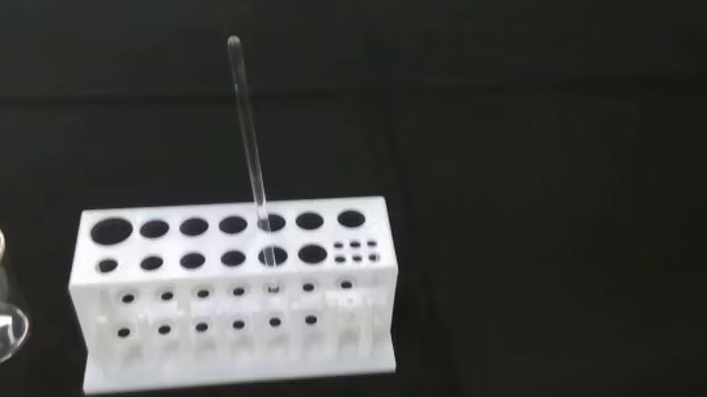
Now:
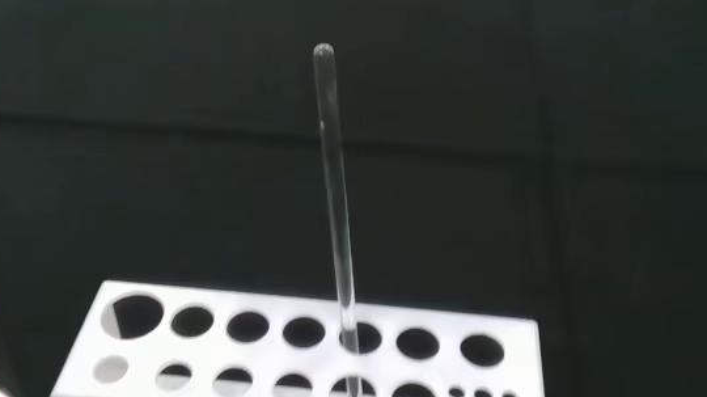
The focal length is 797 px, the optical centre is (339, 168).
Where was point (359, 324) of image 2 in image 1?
[269, 215]
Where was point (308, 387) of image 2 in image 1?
[242, 257]
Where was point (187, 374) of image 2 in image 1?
[160, 261]
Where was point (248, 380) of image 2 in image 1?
[202, 259]
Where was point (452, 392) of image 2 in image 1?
[335, 245]
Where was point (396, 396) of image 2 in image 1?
[300, 253]
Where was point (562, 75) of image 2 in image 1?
[388, 25]
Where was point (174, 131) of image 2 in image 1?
[90, 102]
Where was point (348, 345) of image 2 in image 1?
[264, 228]
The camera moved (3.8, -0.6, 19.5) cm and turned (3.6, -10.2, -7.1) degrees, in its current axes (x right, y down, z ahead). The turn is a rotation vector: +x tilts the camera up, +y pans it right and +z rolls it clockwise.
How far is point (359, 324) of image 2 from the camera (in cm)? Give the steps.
Same point in image 1: (269, 215)
Lens distortion: small
Without the rotation = (269, 215) rotated by (-3.6, 10.2, 7.1) degrees = (403, 265)
Disparity in y = 265 - 324 = -59 px
Pixels from centre = 265 - 168 = 97 px
Depth = (focal length * move down - pixels from centre * move ahead) / disparity = (797 * (-0.6) - 97 * 19.5) / (-59) = (-478.2 - 1891.5) / (-59) = -2369.7 / (-59) = 40.2 cm
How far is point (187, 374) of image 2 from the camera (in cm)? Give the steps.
Same point in image 1: (160, 261)
Lens distortion: small
Without the rotation = (160, 261) rotated by (-3.6, 10.2, 7.1) degrees = (291, 295)
Disparity in x = 291 - 187 = 104 px
Pixels from centre = 291 - 339 = -48 px
Depth = (focal length * move right - pixels from centre * move ahead) / disparity = (797 * 3.8 - (-48) * 19.5) / 104 = (3028.6 - (-936)) / 104 = 3964.6 / 104 = 38.1 cm
